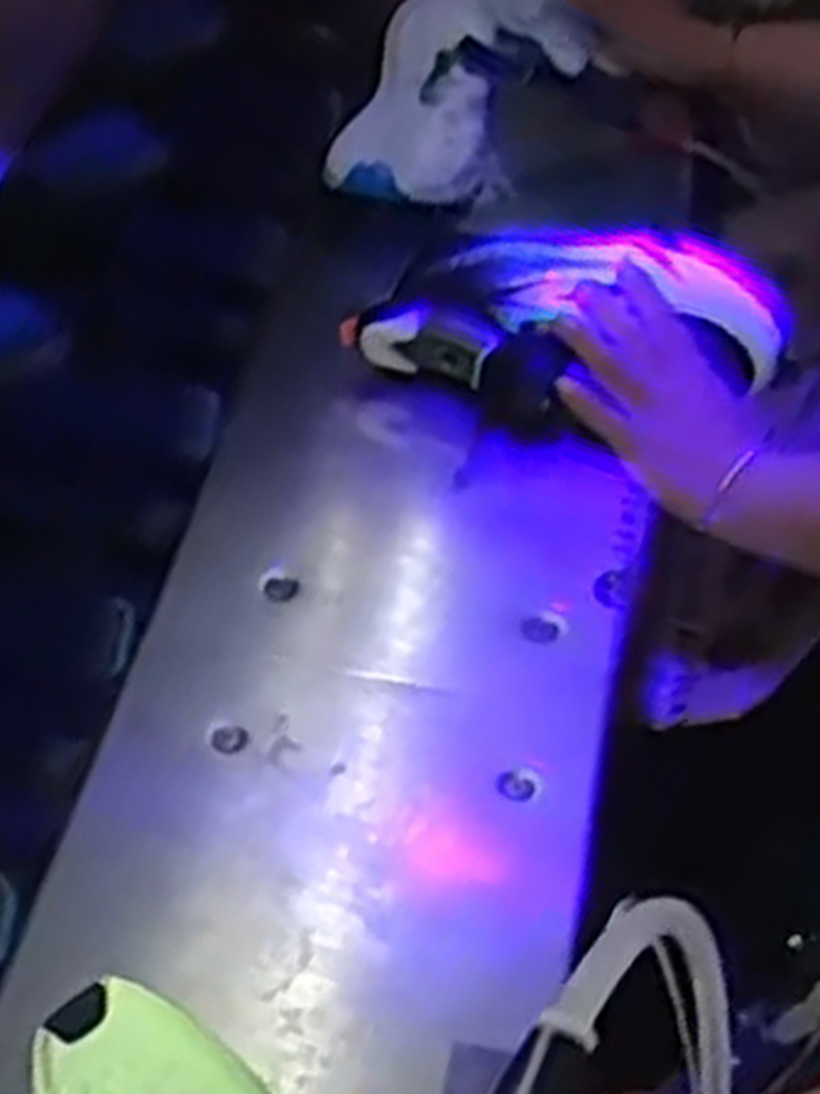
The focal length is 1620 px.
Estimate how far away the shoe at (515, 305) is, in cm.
92.7
